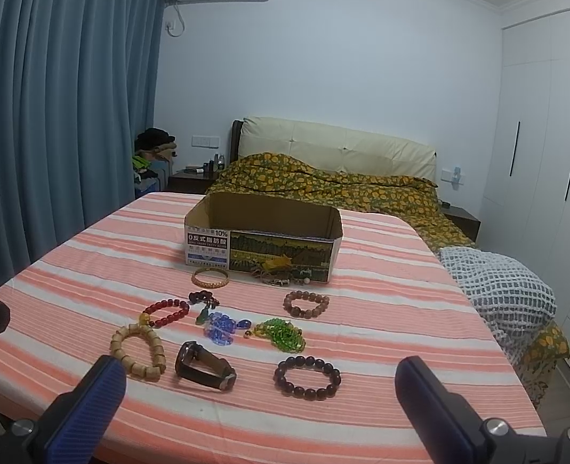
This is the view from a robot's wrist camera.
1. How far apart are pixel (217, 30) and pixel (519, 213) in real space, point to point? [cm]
297 cm
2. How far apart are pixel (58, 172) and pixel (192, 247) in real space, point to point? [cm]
154 cm
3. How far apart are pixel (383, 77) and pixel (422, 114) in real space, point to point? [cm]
47 cm
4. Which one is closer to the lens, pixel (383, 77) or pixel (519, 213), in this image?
pixel (519, 213)
